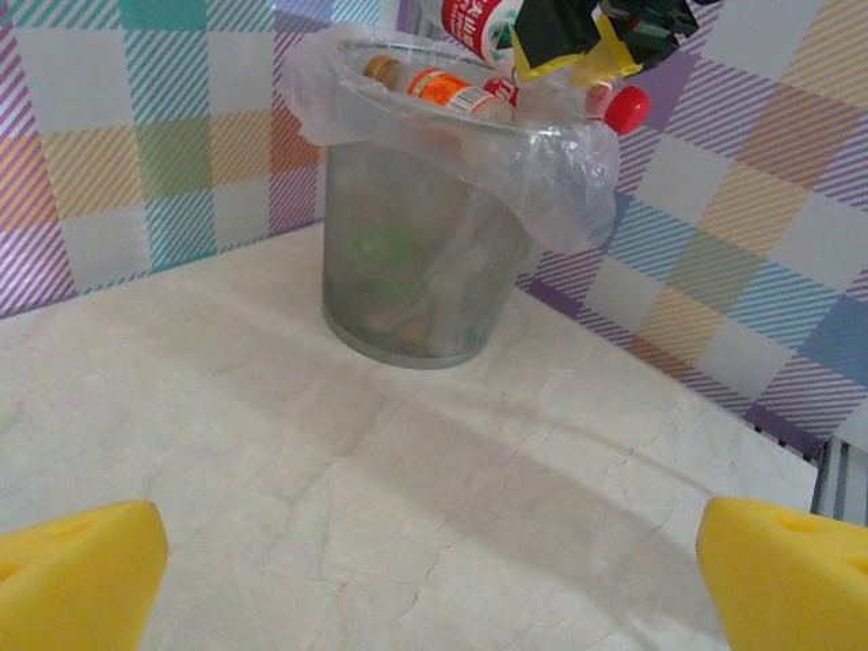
If the frame were rotated by one half-turn, where would the orange-labelled bottle at pixel (441,88) sit relative to the red cap at pixel (627,107), left or right? right
After turning the image 90 degrees clockwise, is the orange-labelled bottle at pixel (441,88) above or below the red cap at pixel (627,107)? above
